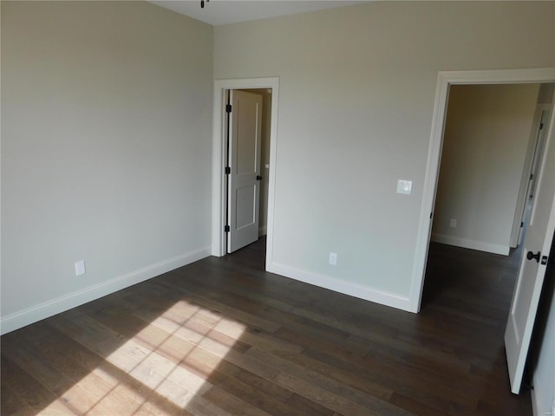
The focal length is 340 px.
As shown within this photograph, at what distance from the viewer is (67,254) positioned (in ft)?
9.34

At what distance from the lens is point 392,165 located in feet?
9.89

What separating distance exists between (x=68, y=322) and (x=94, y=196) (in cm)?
105

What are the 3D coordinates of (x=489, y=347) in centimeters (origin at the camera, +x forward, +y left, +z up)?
(264, -164, -108)

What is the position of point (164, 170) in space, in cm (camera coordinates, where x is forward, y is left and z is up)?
(355, 118, 39)

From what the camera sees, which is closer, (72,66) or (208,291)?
(72,66)

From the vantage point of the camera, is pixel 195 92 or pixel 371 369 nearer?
pixel 371 369

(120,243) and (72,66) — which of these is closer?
(72,66)

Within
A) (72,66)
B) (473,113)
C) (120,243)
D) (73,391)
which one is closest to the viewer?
(73,391)

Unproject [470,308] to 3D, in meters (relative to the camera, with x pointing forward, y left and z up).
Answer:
(3.24, -1.84, -0.95)

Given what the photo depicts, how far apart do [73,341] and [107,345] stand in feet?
0.84

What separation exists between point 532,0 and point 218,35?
285 cm

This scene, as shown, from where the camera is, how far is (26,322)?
2.64 meters

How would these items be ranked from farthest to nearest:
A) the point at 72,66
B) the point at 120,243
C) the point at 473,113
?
the point at 473,113 > the point at 120,243 > the point at 72,66

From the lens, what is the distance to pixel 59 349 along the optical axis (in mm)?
2395

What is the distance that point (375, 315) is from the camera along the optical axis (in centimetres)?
306

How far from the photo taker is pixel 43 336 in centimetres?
253

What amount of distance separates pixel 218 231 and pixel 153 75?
1.93 m

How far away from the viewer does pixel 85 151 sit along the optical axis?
2.83 meters

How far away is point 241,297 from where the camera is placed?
328 cm

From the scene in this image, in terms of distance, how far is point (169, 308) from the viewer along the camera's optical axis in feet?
9.97

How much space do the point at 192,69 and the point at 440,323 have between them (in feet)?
11.4

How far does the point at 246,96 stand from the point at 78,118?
204cm
